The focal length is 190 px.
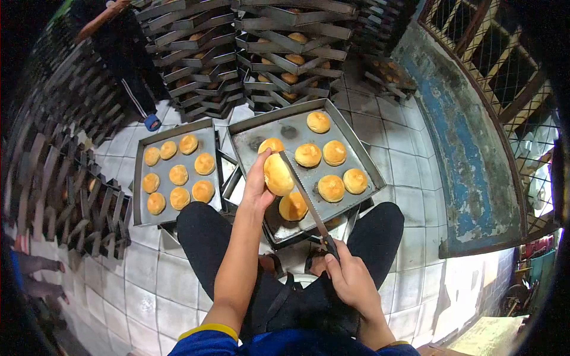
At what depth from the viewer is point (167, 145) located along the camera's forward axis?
73.3 centimetres

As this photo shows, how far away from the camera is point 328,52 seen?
67.6cm

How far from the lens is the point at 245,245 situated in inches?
14.59

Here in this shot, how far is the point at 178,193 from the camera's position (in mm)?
652

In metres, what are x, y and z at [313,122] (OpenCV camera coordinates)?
(0.111, -0.224, 0.681)

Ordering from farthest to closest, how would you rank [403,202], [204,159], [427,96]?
[427,96], [403,202], [204,159]

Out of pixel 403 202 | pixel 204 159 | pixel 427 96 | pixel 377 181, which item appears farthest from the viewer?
pixel 427 96

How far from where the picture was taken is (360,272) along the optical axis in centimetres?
27.8

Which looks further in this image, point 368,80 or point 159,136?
point 368,80

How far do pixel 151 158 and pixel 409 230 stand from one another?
1.590 m

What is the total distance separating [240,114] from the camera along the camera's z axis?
120.1 centimetres

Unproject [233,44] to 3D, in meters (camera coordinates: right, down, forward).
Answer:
(-0.287, -0.757, 0.796)

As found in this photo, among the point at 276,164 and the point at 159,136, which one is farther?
the point at 159,136

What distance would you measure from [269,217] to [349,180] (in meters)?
0.299

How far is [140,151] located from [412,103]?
85.56 inches

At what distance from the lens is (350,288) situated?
0.266 metres

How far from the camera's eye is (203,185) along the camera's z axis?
0.695 metres

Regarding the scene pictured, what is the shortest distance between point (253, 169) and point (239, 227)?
0.429 ft

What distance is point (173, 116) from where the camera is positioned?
1186 mm

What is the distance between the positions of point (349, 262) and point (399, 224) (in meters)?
0.287

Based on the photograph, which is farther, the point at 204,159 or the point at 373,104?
the point at 373,104

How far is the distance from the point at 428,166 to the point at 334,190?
48.18 inches

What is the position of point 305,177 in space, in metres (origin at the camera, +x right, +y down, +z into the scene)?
(0.074, -0.013, 0.646)
